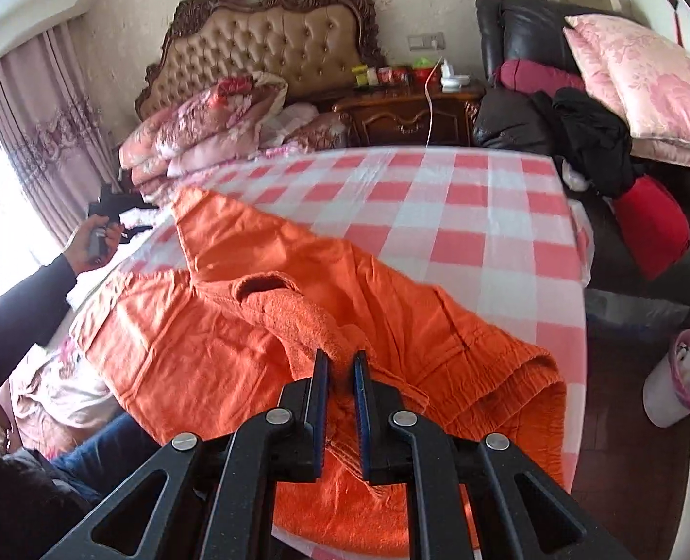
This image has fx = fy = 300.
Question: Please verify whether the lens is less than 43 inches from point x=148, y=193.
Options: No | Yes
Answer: No

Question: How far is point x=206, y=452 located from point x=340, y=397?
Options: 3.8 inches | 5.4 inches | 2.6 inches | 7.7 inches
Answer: 2.6 inches

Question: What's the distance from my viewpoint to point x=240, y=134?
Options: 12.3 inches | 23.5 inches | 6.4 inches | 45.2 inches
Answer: 45.2 inches

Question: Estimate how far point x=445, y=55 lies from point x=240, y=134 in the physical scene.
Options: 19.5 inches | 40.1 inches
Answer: 40.1 inches

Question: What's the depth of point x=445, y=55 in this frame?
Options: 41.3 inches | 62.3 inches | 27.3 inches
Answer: 41.3 inches

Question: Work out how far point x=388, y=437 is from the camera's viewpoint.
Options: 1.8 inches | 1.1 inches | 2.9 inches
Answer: 2.9 inches

